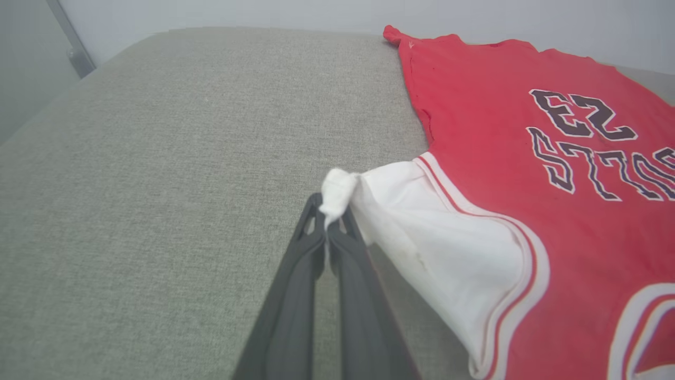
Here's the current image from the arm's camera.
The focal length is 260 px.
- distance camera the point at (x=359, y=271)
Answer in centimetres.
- Approximately 6.9 cm
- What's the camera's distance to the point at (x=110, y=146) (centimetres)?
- Approximately 21.1 cm
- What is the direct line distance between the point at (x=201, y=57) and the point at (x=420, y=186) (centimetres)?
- Approximately 31.4 cm
